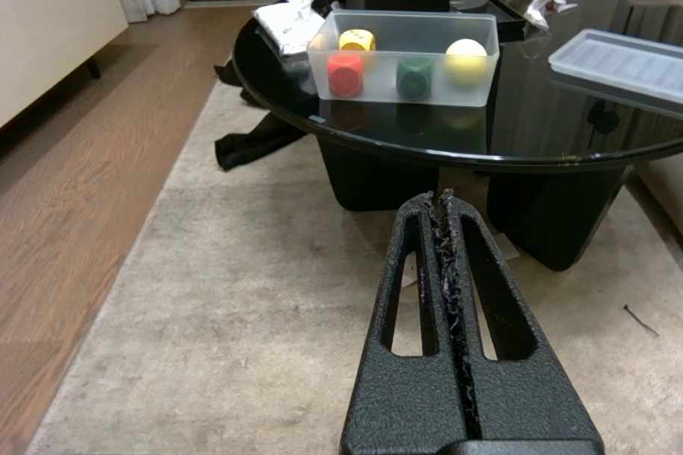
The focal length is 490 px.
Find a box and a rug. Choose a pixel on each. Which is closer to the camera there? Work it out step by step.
Box: at (373, 74), depth ≈ 66.5 cm
Rug: at (211, 377), depth ≈ 82.8 cm
Comparison: 66.5 < 82.8
Closer to the camera: box
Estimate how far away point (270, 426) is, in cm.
76.1
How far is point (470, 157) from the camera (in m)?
0.581
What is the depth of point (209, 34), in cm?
210.7
